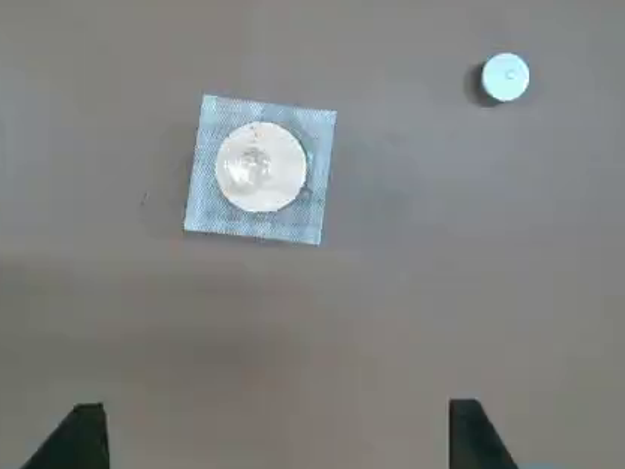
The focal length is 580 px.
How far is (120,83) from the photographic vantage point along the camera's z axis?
2.147 feet

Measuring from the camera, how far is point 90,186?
662 mm

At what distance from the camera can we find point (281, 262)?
2.194 feet

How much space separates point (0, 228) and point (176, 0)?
0.329 m

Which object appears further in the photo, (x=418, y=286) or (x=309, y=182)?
(x=418, y=286)

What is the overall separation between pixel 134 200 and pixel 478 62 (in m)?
0.426

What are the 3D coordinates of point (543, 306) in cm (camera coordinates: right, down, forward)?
(26.6, 8.3, 67.2)

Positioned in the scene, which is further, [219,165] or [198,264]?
[198,264]

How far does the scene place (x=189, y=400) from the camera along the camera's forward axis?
0.679 metres

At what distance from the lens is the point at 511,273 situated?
0.670m

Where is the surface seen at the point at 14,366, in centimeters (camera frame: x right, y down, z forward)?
(-34.3, 15.1, 67.4)

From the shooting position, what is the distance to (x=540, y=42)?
653mm

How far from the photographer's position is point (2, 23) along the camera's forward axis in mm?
649

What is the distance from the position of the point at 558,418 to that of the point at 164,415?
45.6 centimetres

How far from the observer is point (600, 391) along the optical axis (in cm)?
67.9

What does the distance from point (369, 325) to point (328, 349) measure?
2.13 inches

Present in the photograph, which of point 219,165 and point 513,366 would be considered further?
point 513,366

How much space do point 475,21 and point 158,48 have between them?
0.366 meters

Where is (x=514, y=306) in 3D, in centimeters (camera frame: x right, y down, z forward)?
(23.3, 8.3, 67.2)

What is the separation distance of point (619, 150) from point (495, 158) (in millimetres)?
145

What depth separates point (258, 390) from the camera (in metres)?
0.678
